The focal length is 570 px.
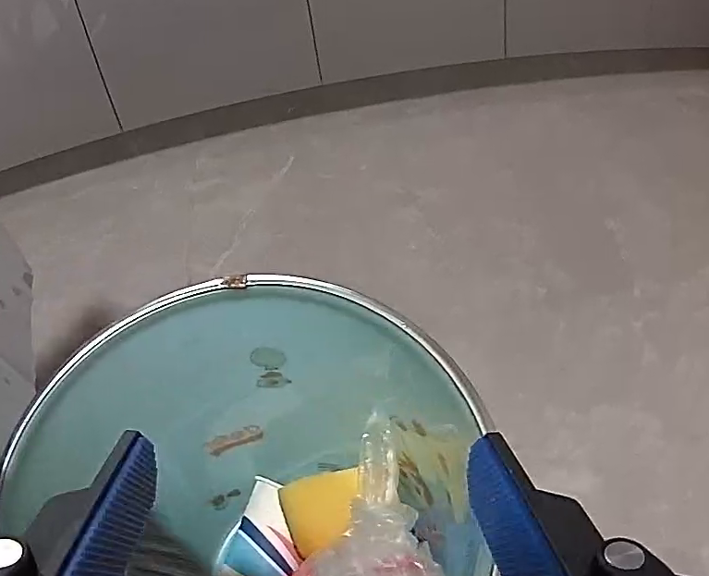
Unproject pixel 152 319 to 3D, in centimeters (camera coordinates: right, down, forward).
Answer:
(-9.5, 1.5, 25.6)

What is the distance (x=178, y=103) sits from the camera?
3.505 feet

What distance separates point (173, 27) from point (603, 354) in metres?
0.913

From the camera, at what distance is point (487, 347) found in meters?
0.731

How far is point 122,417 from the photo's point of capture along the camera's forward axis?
0.874 ft

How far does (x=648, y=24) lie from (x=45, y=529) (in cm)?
143.3

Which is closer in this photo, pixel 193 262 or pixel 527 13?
pixel 193 262

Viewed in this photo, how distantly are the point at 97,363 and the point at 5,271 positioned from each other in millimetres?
334

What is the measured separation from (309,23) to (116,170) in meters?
0.509

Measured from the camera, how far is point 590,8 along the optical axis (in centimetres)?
106.9

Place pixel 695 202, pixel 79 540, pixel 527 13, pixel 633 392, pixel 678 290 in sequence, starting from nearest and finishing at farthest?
1. pixel 79 540
2. pixel 633 392
3. pixel 678 290
4. pixel 695 202
5. pixel 527 13

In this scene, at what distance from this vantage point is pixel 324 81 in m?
1.104

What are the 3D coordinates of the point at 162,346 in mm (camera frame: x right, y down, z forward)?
(-93, 28, 265)

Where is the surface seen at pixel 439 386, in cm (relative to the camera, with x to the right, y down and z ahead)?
(3.4, 3.9, 22.2)

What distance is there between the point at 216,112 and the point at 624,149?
818 millimetres

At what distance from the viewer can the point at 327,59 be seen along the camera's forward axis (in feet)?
3.508

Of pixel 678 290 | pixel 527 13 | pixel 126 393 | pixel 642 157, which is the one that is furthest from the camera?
pixel 527 13

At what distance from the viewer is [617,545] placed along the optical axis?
0.073m

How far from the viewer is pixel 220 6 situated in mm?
945

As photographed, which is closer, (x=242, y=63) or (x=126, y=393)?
(x=126, y=393)

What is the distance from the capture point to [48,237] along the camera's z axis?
100.0cm

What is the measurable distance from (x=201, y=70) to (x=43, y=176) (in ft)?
1.420
